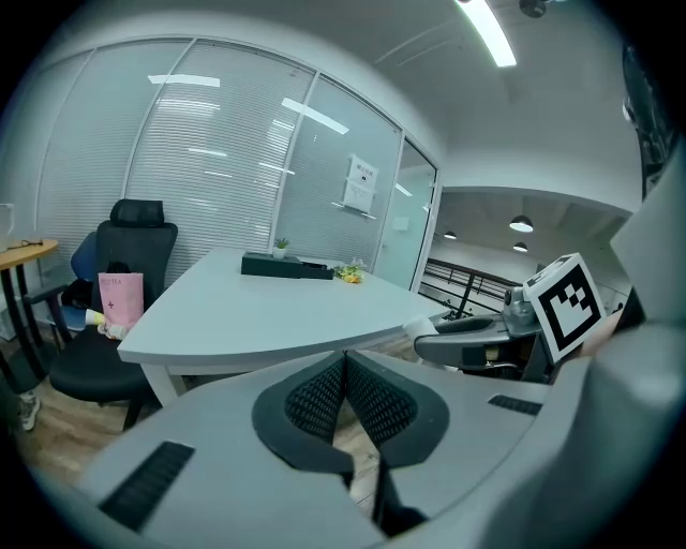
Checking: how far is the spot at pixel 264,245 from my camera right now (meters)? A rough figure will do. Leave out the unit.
1.1
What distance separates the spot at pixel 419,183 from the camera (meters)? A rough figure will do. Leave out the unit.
2.0
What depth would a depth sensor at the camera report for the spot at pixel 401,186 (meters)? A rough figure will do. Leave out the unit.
1.9
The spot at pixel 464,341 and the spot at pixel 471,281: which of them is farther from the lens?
spot at pixel 471,281
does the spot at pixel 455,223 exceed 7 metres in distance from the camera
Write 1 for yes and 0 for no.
0
